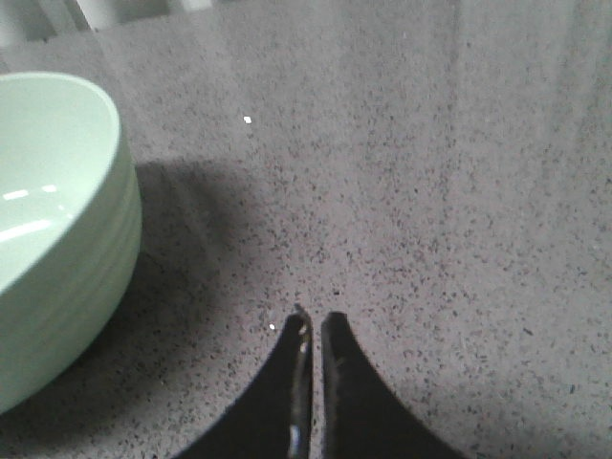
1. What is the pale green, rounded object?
It is a bowl.
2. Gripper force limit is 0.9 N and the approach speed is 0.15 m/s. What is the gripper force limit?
The gripper force limit is 0.9 N.
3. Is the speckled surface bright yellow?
No, it's grey.
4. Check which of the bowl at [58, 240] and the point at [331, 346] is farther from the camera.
the bowl at [58, 240]
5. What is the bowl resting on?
The bowl is on the grey speckled surface.
